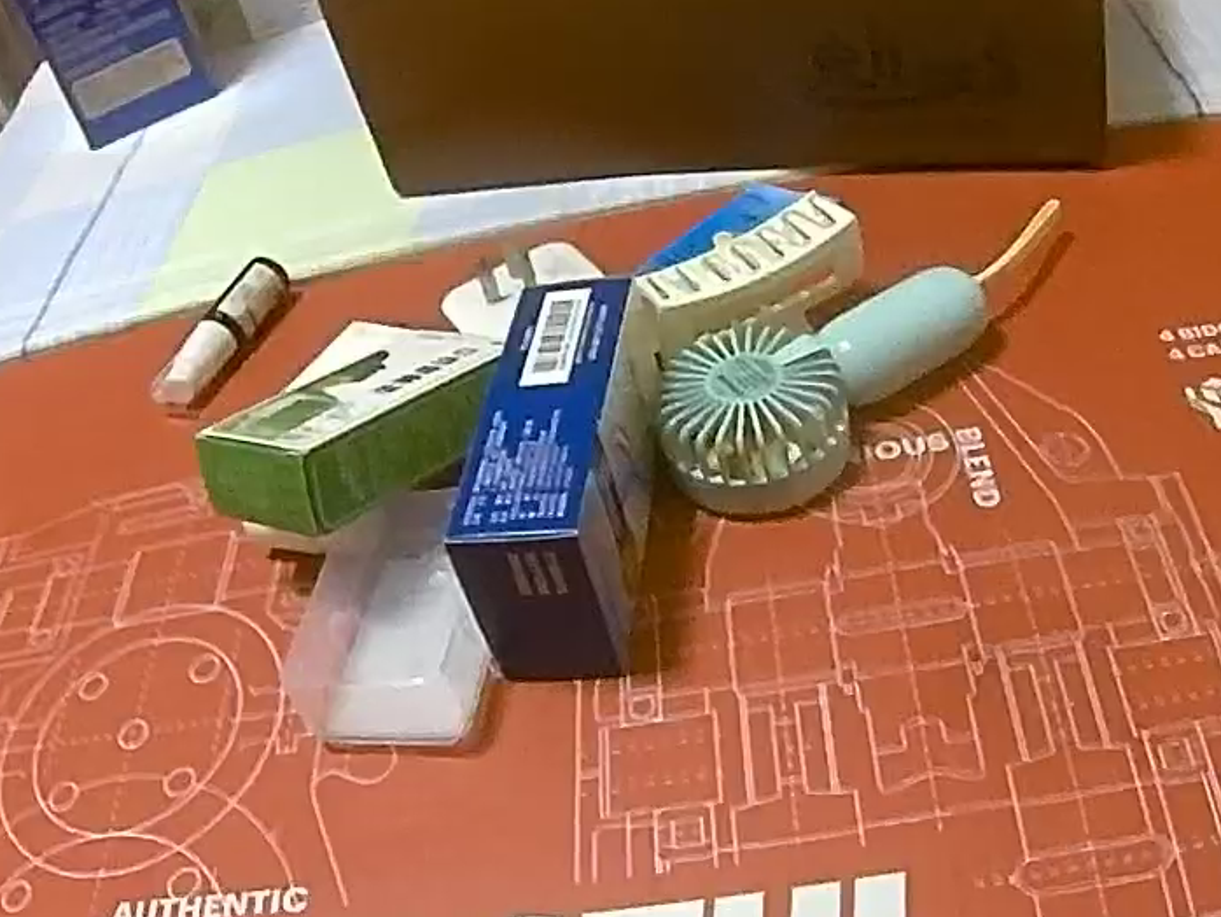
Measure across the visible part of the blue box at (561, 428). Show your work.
Actual size ≈ 13.0 cm
Edge pixels: (525, 678), (583, 283)
Size in the image = √((583 − 525)² + (678 − 283)²) = 399 px
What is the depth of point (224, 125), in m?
0.718
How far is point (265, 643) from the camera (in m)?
0.438
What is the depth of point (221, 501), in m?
0.418
